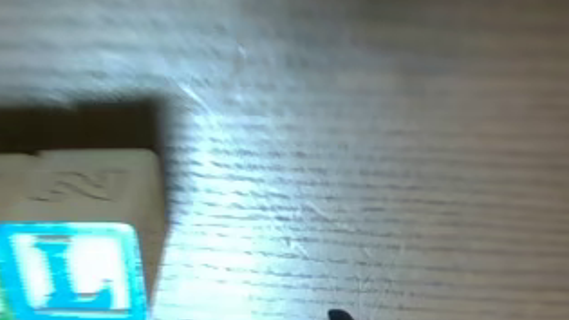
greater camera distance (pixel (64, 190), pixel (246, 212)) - pixel (246, 212)
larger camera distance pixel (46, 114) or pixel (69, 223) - pixel (46, 114)
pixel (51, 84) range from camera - 5 in
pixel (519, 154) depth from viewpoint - 6 in
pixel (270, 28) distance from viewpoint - 5 in
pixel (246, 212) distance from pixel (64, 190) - 2 in
